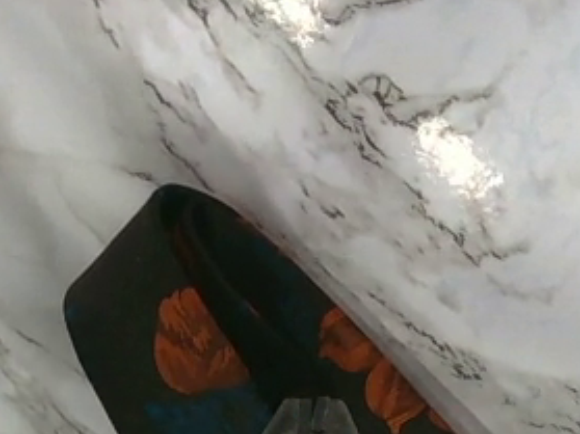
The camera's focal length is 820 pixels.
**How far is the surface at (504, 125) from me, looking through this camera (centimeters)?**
That's 16.2 centimetres.

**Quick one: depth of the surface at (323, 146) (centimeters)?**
It's roughly 18.1 centimetres from the lens.

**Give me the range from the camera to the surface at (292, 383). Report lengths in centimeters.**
Roughly 17.0 centimetres from the viewpoint.

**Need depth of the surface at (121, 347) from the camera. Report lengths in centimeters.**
16.9 centimetres or so.

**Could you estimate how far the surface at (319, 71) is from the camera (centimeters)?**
I'd estimate 17.7 centimetres.

